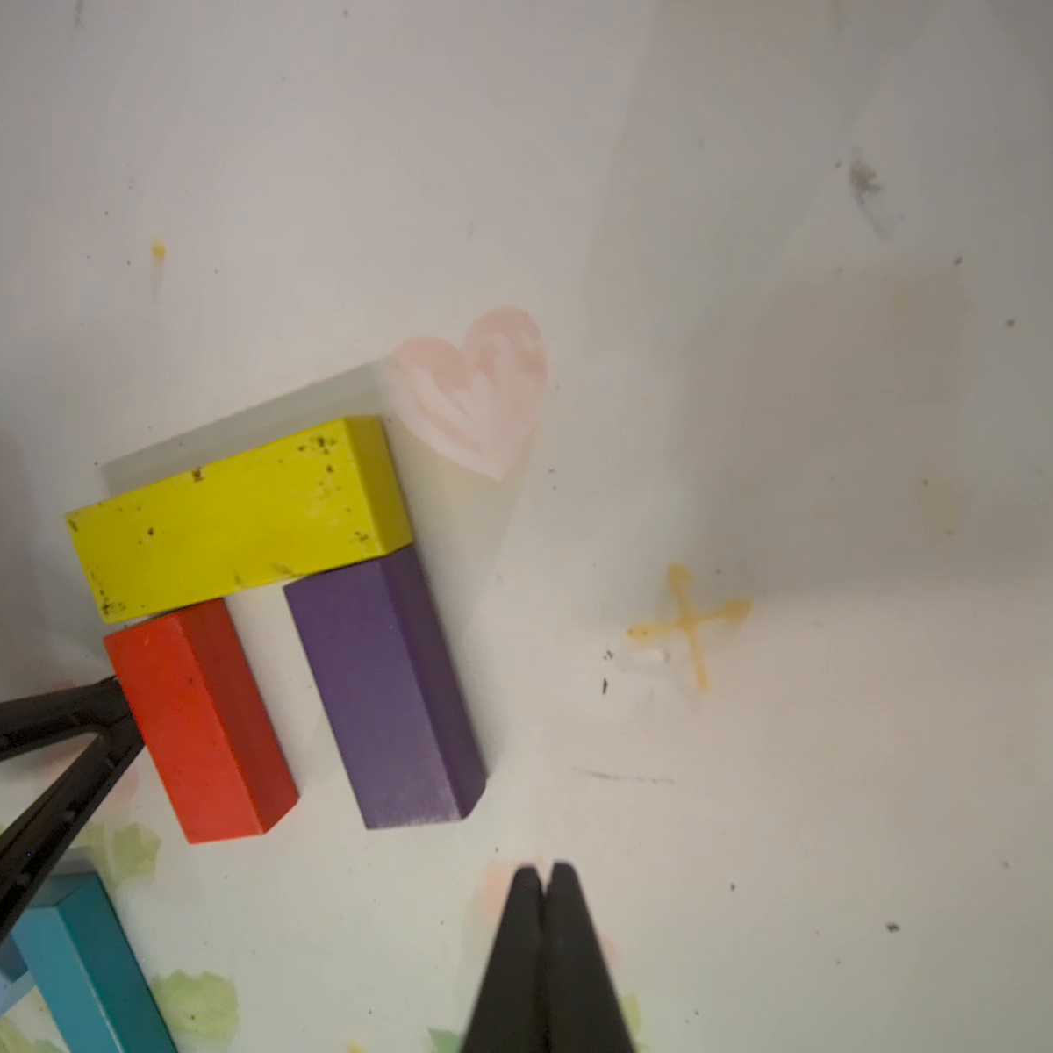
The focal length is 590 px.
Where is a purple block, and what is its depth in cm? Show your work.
Position in the image: (367, 619)
Endpoints: (348, 566), (435, 821)
Apparent size = √((435 − 348)² + (821 − 566)²) = 269 px
Physical size ≈ 6.0 cm
Distance from the camera = focal length × physical size ÷ apparent size = 590 × 6.0 ÷ 269 = 13.2 cm
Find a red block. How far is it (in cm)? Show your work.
Position in the image: (180, 663)
Endpoints: (162, 616), (246, 837)
Apparent size = √((246 − 162)² + (837 − 616)²) = 236 px
Physical size ≈ 6.0 cm
Distance from the camera = focal length × physical size ÷ apparent size = 590 × 6.0 ÷ 236 = 15.0 cm
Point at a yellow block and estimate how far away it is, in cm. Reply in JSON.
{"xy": [297, 510], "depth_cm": 13.4}
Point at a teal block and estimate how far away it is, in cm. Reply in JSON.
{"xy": [68, 934], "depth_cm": 19.5}
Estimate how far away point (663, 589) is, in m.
0.128
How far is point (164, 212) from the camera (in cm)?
14.3
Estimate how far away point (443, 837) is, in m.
0.161
